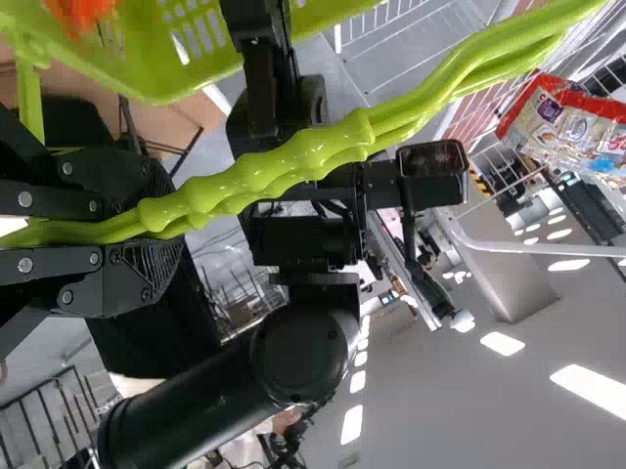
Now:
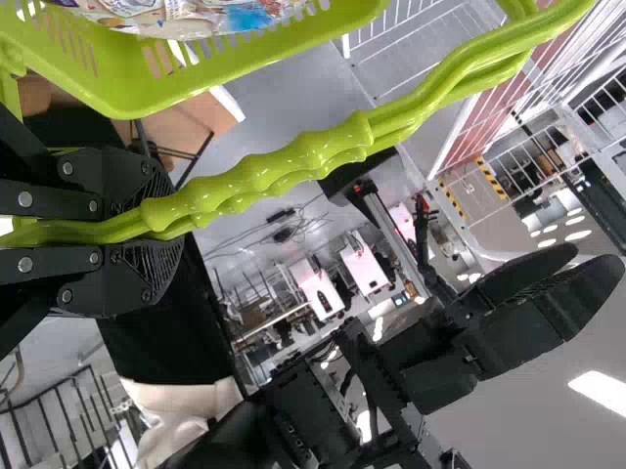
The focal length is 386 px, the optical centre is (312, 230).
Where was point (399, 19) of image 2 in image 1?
[390, 16]
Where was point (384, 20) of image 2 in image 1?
[376, 16]
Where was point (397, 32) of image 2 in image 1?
[389, 29]
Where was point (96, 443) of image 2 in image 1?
[80, 444]
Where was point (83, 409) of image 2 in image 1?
[67, 410]
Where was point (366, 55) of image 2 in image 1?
[358, 50]
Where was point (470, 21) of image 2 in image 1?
[458, 19]
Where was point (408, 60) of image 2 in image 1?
[398, 56]
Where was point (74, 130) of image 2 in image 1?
[63, 123]
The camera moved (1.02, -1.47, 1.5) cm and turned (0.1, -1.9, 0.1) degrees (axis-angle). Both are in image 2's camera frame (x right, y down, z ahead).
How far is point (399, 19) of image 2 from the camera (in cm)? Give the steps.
Same point in image 1: (390, 16)
Lens distortion: small
Without the rotation = (390, 16) rotated by (-0.1, 1.9, -0.1) degrees = (403, 15)
Shift in x = 403 - 399 = 4 px, too small to triangulate
Estimated depth ≈ 67.4 cm
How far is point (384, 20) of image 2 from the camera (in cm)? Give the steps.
Same point in image 1: (376, 16)
Lens distortion: small
Without the rotation = (376, 16) rotated by (-0.1, 1.9, -0.1) degrees = (389, 15)
Shift in x = 389 - 384 = 5 px, too small to triangulate
Estimated depth ≈ 66.6 cm
